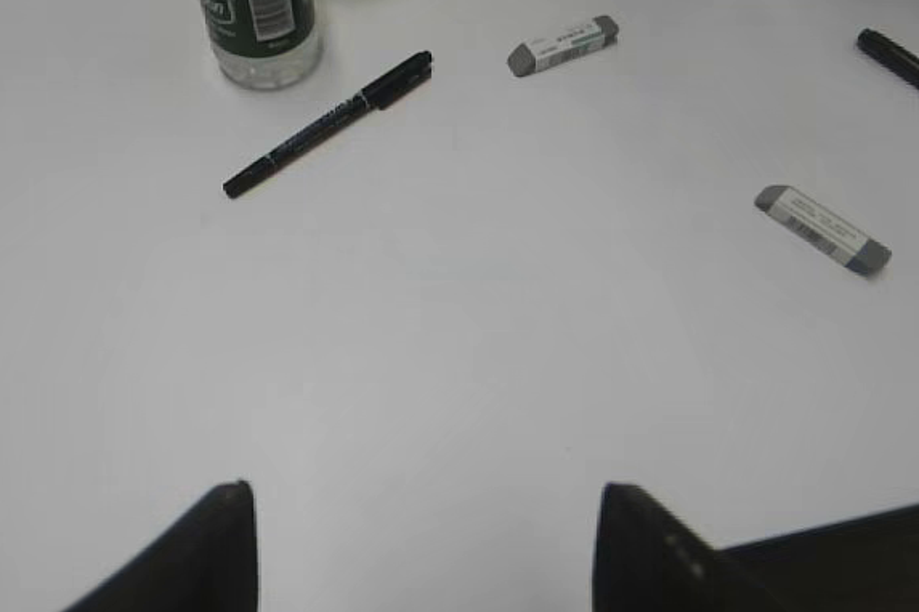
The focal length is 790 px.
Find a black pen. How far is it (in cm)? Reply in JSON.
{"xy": [411, 72], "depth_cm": 44.1}
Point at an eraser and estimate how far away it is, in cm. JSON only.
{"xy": [817, 225], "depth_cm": 39.2}
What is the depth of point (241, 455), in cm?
34.7
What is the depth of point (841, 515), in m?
0.335
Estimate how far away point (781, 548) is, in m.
0.330
